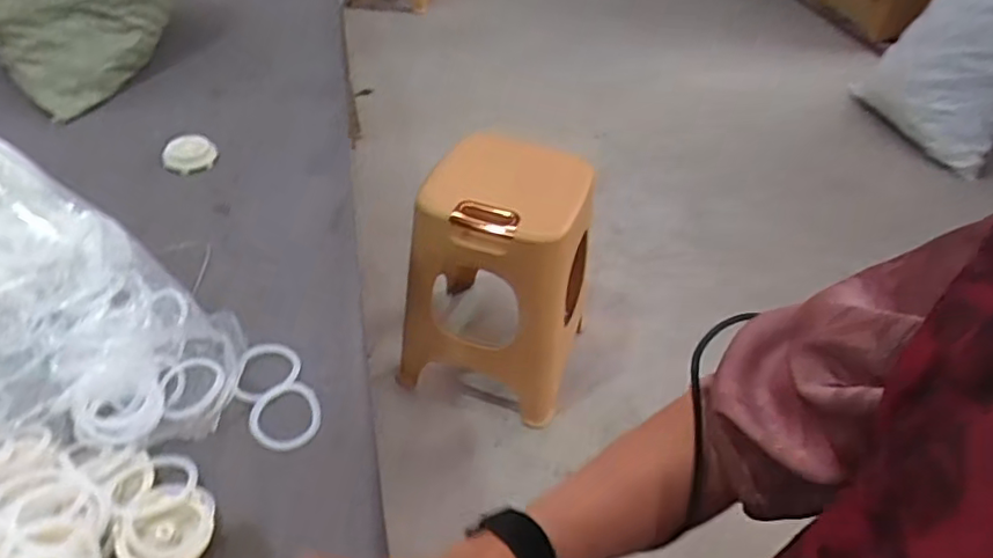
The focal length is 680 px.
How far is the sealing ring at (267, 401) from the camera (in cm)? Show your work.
Endpoints: (248, 416), (321, 416)
Physical size ≈ 5.8 cm
Apparent size = 321 - 248 = 73 px
Depth = focal length * physical size / apparent size = 680 * 5.8 / 73 = 54.0 cm
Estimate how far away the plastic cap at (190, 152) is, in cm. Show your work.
Endpoints: (161, 154), (218, 154)
Physical size ≈ 6.9 cm
Apparent size = 218 - 161 = 57 px
Depth = focal length * physical size / apparent size = 680 * 6.9 / 57 = 82.3 cm
